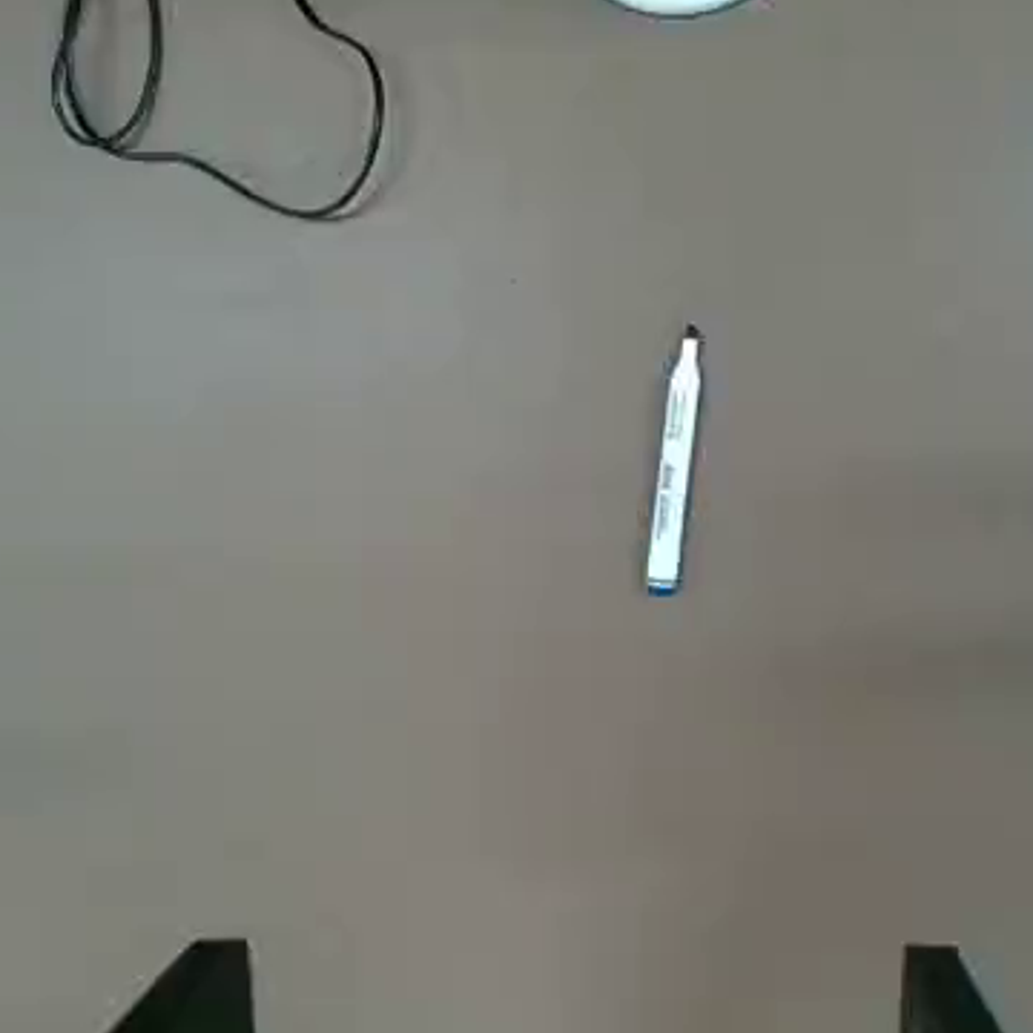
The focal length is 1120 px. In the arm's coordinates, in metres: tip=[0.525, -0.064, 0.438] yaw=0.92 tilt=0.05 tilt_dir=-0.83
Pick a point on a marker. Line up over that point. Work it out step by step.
Marker: at (684, 383)
Where the gripper would land: (647, 555)
Offset right in the picture: about 0.020 m
Offset up in the picture: about 0.088 m
Picture right, in the arm's axes = (cos(yaw), sin(yaw)) = (cos(0.92), sin(0.92)) = (0.606, 0.796)
Picture up, in the arm's axes = (-sin(yaw), cos(yaw)) = (-0.796, 0.606)
Move = offset right * picture right + offset up * picture up = 0.020 * (0.606, 0.796) + 0.088 * (-0.796, 0.606) = (-0.058, 0.069) m
Target = tip + move = (0.525, -0.064) + (-0.058, 0.069) = (0.467, 0.005) m
Length of the move = sqrt((-0.058)^2 + 0.069^2) = 0.090 m
Lined up already (within 0.02 m)? 0.090 >= 0.02, so no
